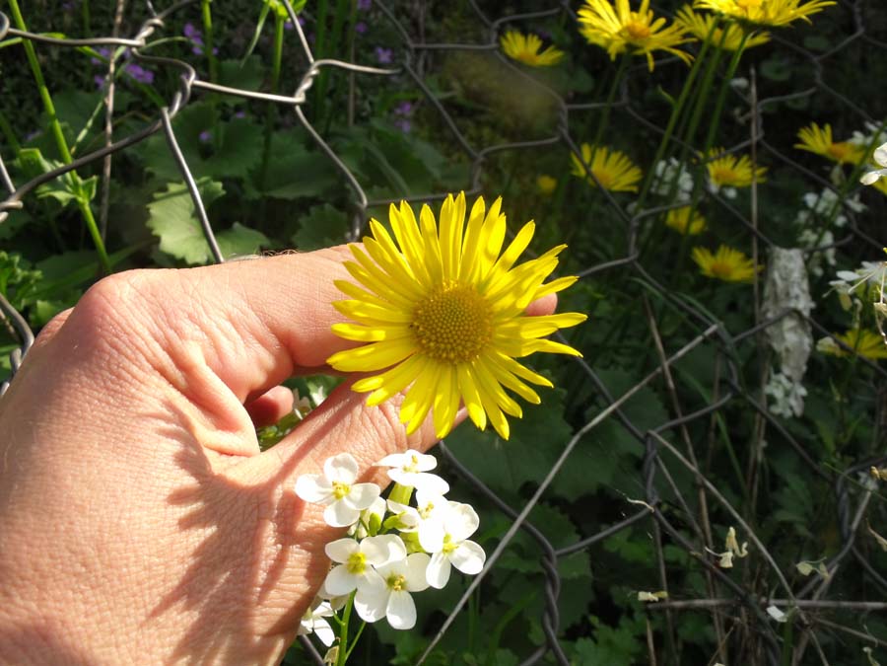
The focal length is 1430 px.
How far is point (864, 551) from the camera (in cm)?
39.8
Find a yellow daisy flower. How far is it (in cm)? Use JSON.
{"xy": [447, 315], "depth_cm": 27.9}
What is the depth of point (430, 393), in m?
0.28
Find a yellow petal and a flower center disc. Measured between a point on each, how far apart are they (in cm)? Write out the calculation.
Yellow petal: at (372, 356), depth ≈ 27.3 cm
Flower center disc: at (452, 324), depth ≈ 27.8 cm
Offset in the image plane ≈ 1.7 cm
Depth offset = 27.8 − 27.3 = 0.5 cm
Straight-line distance = √(offset in the image plane² + depth offset²) = √(1.7² + 0.5²) = 1.8 cm
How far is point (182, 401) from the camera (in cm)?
27.9
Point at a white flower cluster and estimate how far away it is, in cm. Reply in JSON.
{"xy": [388, 540], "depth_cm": 25.6}
